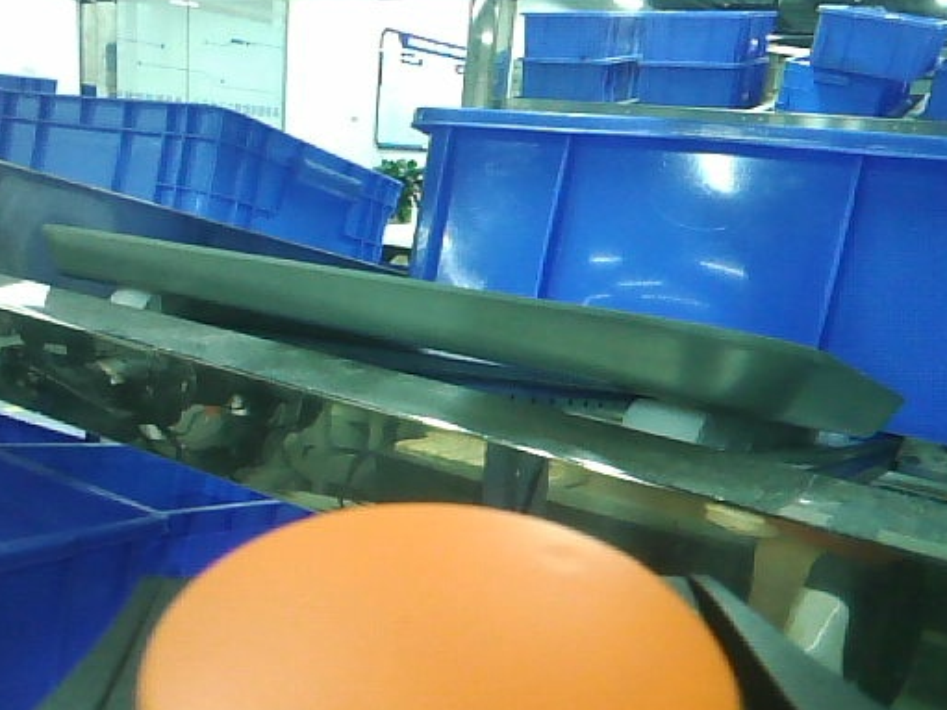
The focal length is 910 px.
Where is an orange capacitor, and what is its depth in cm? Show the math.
Position in the image: (440, 697)
Edge pixels: (138, 688), (738, 688)
Span in the image = 738 - 138 = 600 px
Actual span ≈ 5.0 cm
Depth = focal length · actual span / span in the image = 910 · 5.0 / 600 = 7.6 cm
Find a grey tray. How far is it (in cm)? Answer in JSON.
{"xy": [447, 317], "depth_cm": 30.7}
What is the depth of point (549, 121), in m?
0.641
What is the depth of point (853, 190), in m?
0.567
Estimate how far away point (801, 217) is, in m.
0.587
